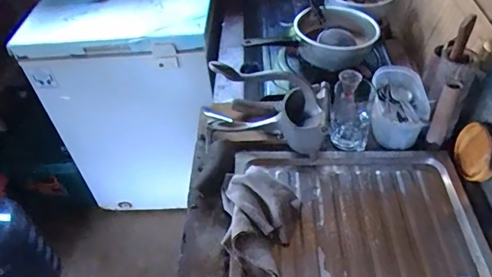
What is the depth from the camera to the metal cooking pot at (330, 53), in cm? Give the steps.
Edges: (294, 30), (380, 30)
Real size across the view ≈ 20.9 cm
Size in the image = 380 - 294 = 86 px
Focal length ≈ 410 px
Distance = focal length * real size / size in the image = 410 * 20.9 / 86 = 99.6 cm
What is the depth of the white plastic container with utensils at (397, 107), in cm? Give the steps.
Edges: (401, 66), (401, 149)
Real size across the view ≈ 16.8 cm
Size in the image = 149 - 66 = 83 px
Distance = focal length * real size / size in the image = 410 * 16.8 / 83 = 83.0 cm
